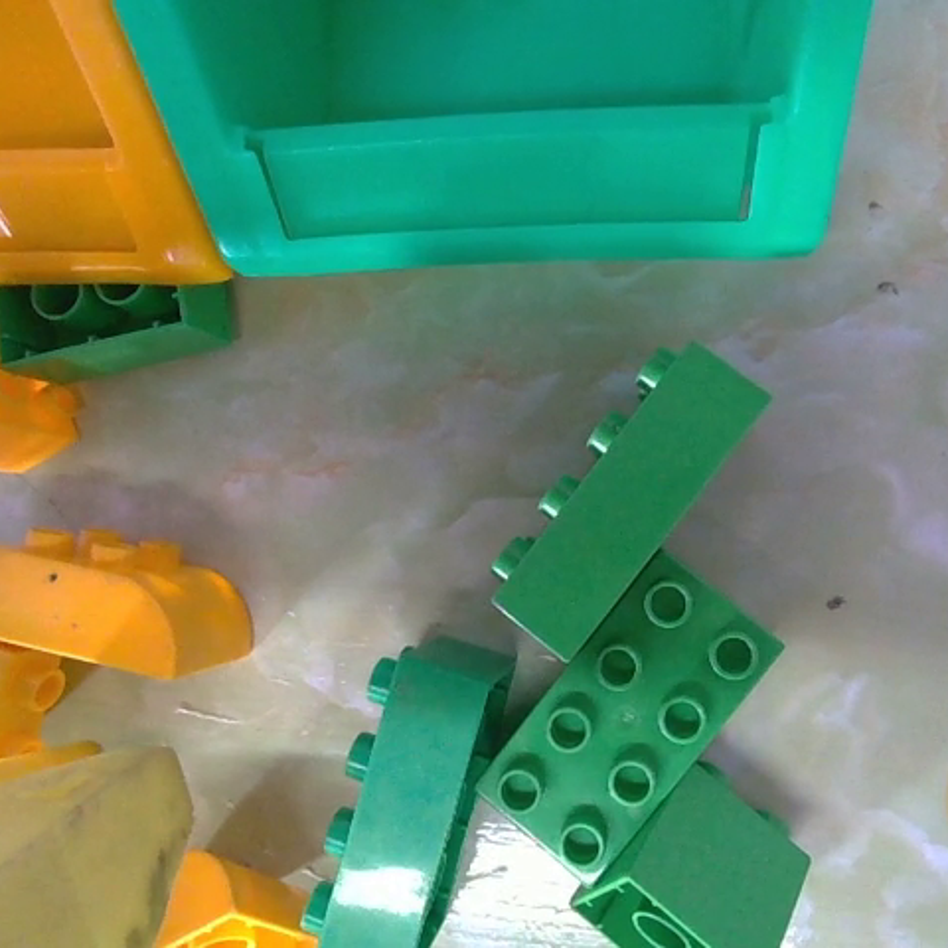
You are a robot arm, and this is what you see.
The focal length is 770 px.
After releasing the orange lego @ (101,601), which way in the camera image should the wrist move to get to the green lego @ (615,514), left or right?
right
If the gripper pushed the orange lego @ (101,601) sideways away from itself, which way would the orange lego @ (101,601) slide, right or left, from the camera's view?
left
